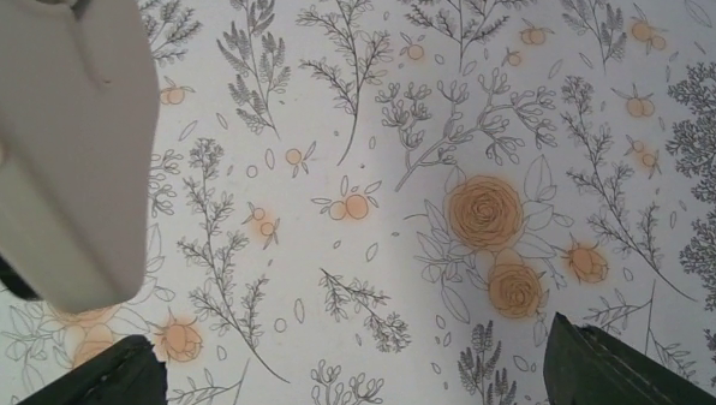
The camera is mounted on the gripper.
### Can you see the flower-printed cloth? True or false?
true

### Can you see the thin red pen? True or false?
false

